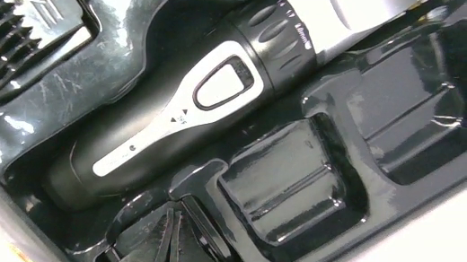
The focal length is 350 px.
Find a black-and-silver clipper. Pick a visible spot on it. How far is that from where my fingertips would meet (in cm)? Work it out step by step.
Where the fingertips would meet: at (173, 224), depth: about 14.9 cm
Black-and-silver clipper: at (321, 9), depth: about 12.8 cm
Forward = object depth - fingertip depth = 12.8 - 14.9 = -2.1 cm
Right of the fingertips: about 5.5 cm
Down from the fingertips: about -8.1 cm
Straight-line distance = sqrt(forward^2 + right^2 + down^2) = sqrt((-2.1)^2 + 5.5^2 + (-8.1)^2) = 10.0 cm
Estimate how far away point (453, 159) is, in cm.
14.6
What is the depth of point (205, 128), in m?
0.14
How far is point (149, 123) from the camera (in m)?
0.14
